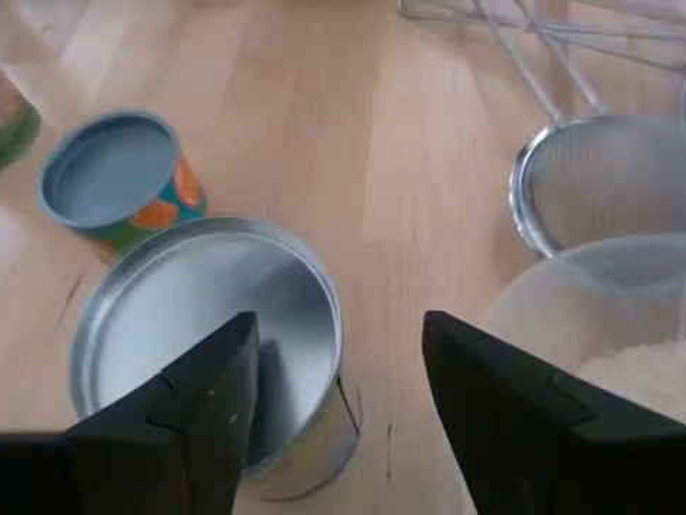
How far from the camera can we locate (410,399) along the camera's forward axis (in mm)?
190

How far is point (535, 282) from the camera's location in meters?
0.165

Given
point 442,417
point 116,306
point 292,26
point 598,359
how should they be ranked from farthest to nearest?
point 292,26, point 598,359, point 116,306, point 442,417

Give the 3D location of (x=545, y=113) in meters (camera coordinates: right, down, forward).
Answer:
(0.107, -0.077, 0.255)

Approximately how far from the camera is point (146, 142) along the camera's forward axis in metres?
0.200

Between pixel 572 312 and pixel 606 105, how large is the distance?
135 millimetres

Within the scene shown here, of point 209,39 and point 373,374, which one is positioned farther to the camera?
point 209,39

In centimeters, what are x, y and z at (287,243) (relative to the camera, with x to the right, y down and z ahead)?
(-1.5, -0.4, 12.3)

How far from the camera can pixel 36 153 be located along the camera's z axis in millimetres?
280

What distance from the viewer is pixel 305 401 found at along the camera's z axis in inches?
4.19

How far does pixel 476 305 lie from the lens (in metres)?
0.208

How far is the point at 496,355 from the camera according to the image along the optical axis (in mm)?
83

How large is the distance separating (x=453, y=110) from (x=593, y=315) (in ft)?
0.444

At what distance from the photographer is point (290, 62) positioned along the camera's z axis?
0.297 m

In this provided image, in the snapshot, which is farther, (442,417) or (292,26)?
(292,26)

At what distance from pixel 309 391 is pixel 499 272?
13.4 centimetres

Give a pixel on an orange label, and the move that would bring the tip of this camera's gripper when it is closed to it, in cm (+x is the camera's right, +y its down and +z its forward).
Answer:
[113, 178], offset (-10.1, -5.3, 8.2)

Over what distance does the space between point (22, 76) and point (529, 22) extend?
1.160ft
